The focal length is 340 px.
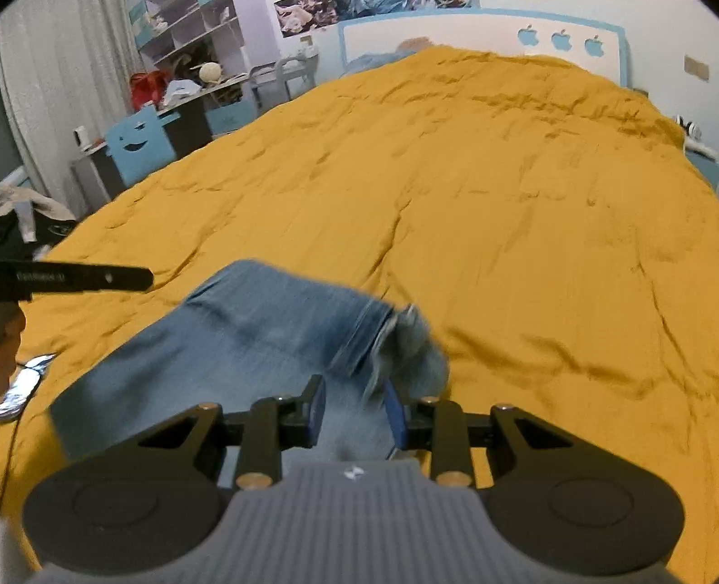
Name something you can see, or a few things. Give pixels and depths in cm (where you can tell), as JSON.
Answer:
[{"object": "bedspread", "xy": [519, 188], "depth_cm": 51.6}, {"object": "jeans", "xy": [249, 342]}, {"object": "white headboard", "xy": [450, 35], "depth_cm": 137.4}]

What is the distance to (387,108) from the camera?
39.83 inches

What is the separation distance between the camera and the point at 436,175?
591mm

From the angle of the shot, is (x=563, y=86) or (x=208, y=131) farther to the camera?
(x=208, y=131)

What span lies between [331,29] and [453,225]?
2.014 m

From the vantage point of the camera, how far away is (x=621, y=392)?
22.7 centimetres

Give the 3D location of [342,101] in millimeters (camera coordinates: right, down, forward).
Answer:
(-59, -686, 1080)

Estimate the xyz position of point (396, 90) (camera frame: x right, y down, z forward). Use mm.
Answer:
(139, -744, 1089)

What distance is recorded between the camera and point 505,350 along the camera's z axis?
0.289m

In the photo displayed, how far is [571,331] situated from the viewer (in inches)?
11.33

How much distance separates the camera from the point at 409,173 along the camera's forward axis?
61.6cm

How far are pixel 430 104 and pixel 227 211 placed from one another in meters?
0.791

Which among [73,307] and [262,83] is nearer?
[73,307]

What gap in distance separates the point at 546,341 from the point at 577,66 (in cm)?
142.9

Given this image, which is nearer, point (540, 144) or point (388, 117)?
point (540, 144)

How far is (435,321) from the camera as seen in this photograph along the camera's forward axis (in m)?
0.332

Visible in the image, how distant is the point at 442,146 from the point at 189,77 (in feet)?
8.594

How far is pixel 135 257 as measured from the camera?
55.2 cm
